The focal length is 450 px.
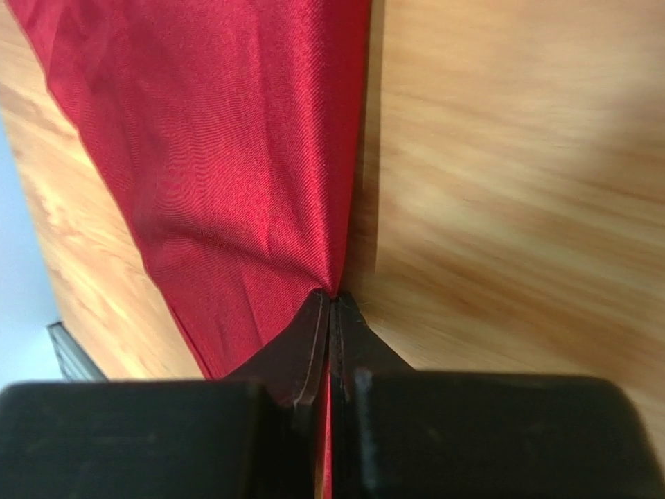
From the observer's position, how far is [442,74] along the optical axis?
4.01 inches

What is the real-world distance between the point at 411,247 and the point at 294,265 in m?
0.044

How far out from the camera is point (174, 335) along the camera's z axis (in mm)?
271

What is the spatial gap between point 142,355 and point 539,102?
0.322 metres

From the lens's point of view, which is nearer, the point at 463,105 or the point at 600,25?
the point at 600,25

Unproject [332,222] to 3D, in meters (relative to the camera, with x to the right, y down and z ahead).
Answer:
(0.000, -0.008, 0.130)

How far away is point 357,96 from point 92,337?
40.7 centimetres

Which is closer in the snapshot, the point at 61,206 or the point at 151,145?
the point at 151,145

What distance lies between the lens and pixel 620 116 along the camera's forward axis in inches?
3.20

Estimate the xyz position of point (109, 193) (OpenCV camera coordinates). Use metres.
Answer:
(-0.136, -0.034, 0.270)

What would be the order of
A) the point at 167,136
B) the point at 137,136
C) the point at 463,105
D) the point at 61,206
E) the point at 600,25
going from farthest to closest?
1. the point at 61,206
2. the point at 137,136
3. the point at 167,136
4. the point at 463,105
5. the point at 600,25

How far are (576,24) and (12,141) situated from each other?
462mm

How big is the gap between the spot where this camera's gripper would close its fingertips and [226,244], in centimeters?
5.6

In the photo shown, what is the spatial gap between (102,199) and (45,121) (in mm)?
87

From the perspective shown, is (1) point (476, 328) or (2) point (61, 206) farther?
(2) point (61, 206)

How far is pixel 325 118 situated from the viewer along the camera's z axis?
0.118 metres

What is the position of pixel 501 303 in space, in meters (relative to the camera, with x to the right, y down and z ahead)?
(0.042, 0.013, 0.111)

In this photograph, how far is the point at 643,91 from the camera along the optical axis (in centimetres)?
7.8

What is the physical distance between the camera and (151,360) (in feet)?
1.047

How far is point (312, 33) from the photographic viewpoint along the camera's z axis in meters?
0.111

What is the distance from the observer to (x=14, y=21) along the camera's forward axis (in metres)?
0.290

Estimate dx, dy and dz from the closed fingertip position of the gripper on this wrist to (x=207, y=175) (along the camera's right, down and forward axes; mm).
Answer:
(-47, -46, 25)

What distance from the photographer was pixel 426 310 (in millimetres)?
128

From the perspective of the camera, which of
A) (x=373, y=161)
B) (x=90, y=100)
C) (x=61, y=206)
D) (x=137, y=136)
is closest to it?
(x=373, y=161)

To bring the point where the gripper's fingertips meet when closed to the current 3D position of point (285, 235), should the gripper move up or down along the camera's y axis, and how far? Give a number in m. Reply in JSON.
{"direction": "up", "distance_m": 0.021}

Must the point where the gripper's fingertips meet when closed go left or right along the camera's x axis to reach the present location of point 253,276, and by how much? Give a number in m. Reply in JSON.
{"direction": "left", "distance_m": 0.030}

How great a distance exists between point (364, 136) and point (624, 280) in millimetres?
70
